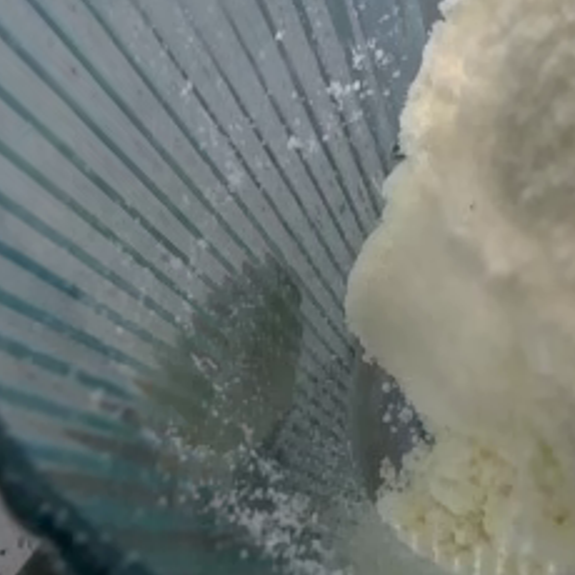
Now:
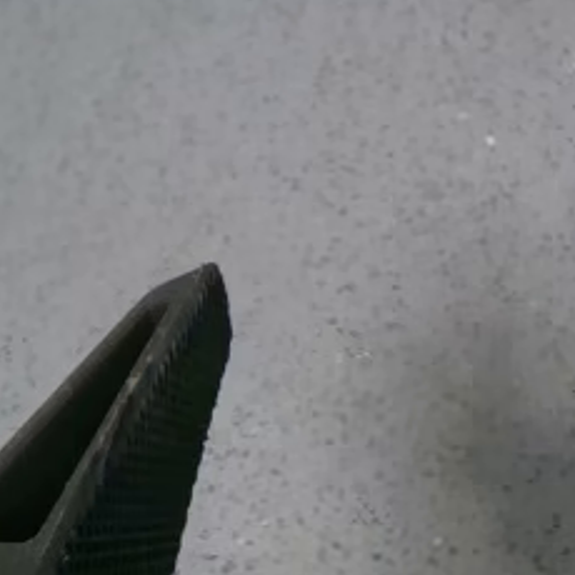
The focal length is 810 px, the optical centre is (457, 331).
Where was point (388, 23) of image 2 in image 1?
out of view
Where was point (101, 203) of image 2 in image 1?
out of view
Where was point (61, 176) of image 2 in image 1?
out of view
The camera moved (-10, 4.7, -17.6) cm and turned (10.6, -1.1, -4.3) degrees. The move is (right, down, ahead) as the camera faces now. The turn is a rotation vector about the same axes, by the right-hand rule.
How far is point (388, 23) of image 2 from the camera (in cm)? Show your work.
Same point in image 1: out of view, so can't triangulate
Depth by eye: about 43.7 cm
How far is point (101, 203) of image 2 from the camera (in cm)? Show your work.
Same point in image 1: out of view, so can't triangulate
Depth by eye: about 42.2 cm
